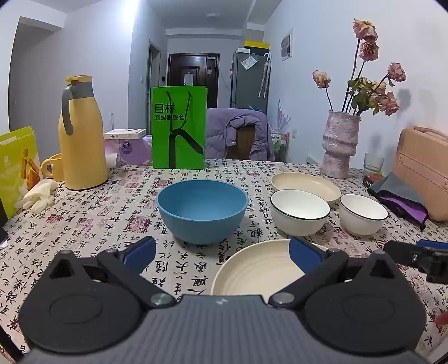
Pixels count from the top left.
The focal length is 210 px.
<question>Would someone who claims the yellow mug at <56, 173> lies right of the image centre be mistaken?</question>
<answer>Yes.</answer>
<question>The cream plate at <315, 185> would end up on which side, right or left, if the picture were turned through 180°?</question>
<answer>Left.</answer>
